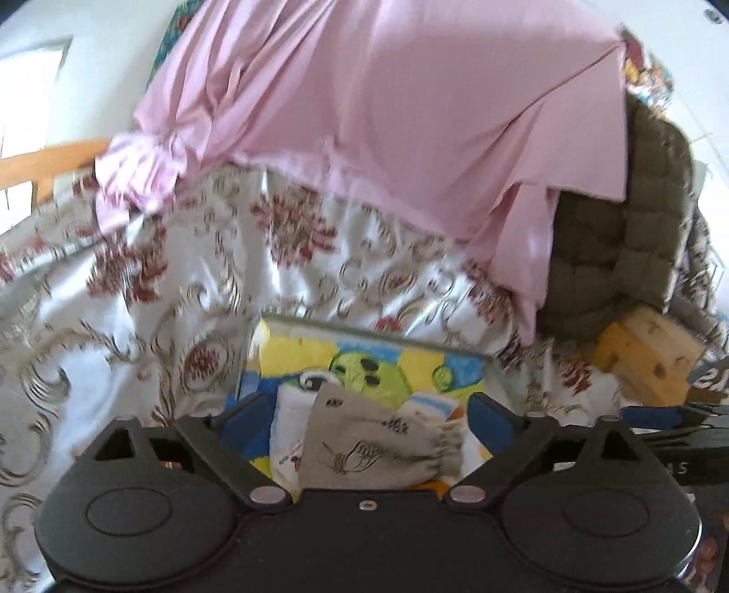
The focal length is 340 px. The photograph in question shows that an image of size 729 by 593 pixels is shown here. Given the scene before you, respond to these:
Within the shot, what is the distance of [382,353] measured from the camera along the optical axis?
1.481 ft

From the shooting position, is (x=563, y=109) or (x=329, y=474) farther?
(x=563, y=109)

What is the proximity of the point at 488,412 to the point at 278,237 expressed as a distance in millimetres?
465

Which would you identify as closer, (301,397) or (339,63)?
(301,397)

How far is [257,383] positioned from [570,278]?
0.635 m

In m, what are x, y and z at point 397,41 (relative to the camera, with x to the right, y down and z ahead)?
(0.075, -0.730, 0.691)

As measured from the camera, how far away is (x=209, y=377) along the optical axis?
33.8cm

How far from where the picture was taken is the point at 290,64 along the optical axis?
681mm

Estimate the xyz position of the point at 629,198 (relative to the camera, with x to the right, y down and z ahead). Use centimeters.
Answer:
(55.1, -24.9, 53.6)

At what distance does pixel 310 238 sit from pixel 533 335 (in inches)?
18.21

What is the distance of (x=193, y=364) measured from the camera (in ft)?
1.093

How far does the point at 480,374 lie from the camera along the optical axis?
0.491 meters

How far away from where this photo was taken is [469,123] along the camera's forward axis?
795 mm

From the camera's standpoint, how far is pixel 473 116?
0.788 m

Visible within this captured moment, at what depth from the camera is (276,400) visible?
333mm

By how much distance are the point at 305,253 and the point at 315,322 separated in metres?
0.139

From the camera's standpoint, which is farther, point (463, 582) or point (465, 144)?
point (465, 144)

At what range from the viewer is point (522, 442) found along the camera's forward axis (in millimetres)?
79

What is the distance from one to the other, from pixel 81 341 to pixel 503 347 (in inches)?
23.79

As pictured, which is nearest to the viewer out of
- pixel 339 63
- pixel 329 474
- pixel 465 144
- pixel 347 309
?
pixel 329 474

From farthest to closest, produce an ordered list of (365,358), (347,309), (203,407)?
(347,309) > (365,358) > (203,407)

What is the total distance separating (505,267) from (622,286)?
25.0 cm

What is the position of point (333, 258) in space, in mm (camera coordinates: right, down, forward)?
(-56, -89, 523)
